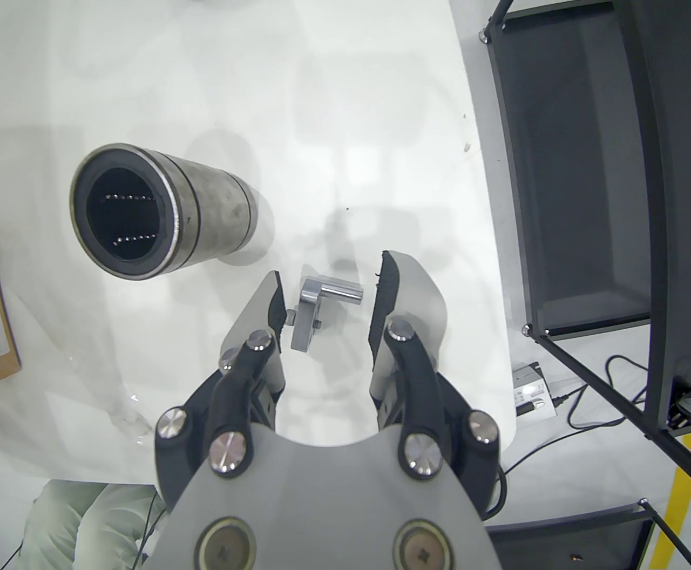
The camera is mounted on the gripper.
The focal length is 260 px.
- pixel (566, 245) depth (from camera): 600 millimetres.
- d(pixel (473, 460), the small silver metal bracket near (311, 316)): 96 millimetres.
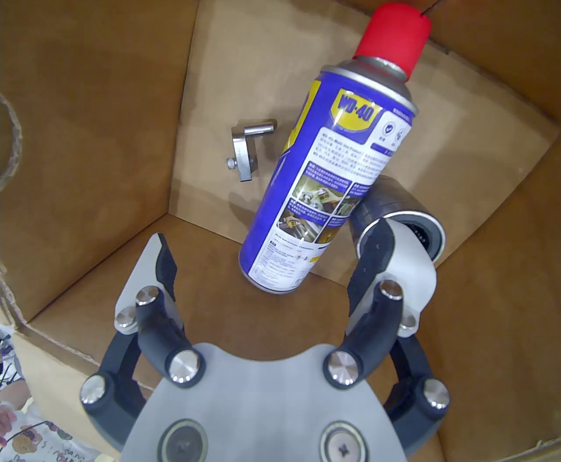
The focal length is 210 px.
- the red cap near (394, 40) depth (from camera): 98 millimetres.
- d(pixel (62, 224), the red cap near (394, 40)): 209 millimetres.
